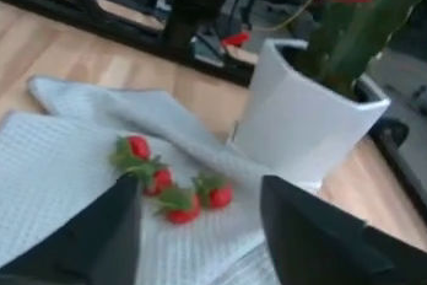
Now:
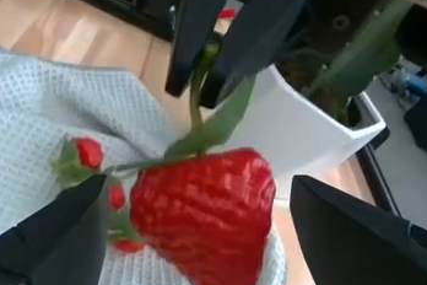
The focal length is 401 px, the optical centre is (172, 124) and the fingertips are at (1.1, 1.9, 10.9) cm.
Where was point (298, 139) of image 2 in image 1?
[312, 119]
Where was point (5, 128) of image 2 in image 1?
[70, 132]
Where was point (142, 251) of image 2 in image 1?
[194, 218]
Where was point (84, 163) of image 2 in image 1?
[136, 154]
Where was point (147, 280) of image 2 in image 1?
[199, 241]
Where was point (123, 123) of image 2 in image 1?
[162, 127]
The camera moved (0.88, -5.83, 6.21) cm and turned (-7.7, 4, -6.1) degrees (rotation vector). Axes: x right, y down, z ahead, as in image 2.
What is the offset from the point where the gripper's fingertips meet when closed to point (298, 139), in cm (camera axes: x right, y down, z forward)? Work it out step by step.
Match in image 1: (312, 119)
Lens distortion: small
Without the rotation = (312, 119) rotated by (7.7, -4, 6.1) degrees = (285, 79)
Parallax in y = 79 − 139 = -60 px
Pixels from centre = 79 − 124 = -45 px
Depth = (focal length × move down − pixels from centre × move ahead) ÷ parallax = (401 × (-5.83) − (-45) × 6.21) ÷ (-60) = (-2337.83 − (-279.45)) ÷ (-60) = -2058.38 ÷ (-60) = 34.3 cm
Right of the camera = (x − centre x) × depth ÷ focal length = (298 − 172) × 34.3 ÷ 401 = 10.8 cm
Down from the camera = (y − centre y) × depth ÷ focal length = (139 − 124) × 34.3 ÷ 401 = 1.3 cm
Offset = (right, down, depth) − fingertips = (10.8, 1.3, 34.3) − (1.1, 1.9, 10.9) = (9.7, -0.6, 23.4) cm
Is that point where the fingertips would close? no
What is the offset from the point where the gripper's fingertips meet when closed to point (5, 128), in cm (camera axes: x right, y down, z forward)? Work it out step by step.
Match in image 1: (70, 132)
Lens distortion: small
Without the rotation = (70, 132) rotated by (7.7, -4, 6.1) degrees = (41, 65)
Parallax in y = 65 − 128 = -63 px
Pixels from centre = 65 − 124 = -59 px
Depth = (focal length × move down − pixels from centre × move ahead) ÷ parallax = (401 × (-5.83) − (-59) × 6.21) ÷ (-63) = (-2337.83 − (-366.39)) ÷ (-63) = -1971.44 ÷ (-63) = 31.3 cm
Right of the camera = (x − centre x) × depth ÷ focal length = (5 − 172) × 31.3 ÷ 401 = -13.0 cm
Down from the camera = (y − centre y) × depth ÷ focal length = (128 − 124) × 31.3 ÷ 401 = 0.3 cm
Offset = (right, down, depth) − fingertips = (-13.0, 0.3, 31.3) − (1.1, 1.9, 10.9) = (-14.1, -1.6, 20.4) cm
Is that point where the fingertips would close? no
